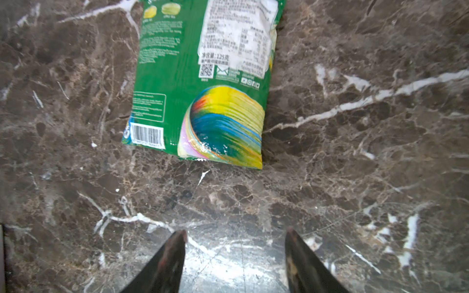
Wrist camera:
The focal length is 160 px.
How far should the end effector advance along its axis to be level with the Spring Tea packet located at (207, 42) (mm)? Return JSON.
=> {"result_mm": 88}
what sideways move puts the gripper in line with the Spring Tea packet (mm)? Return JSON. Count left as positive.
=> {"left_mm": 19}
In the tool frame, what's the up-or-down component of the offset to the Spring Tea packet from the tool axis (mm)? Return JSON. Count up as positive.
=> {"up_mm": 97}
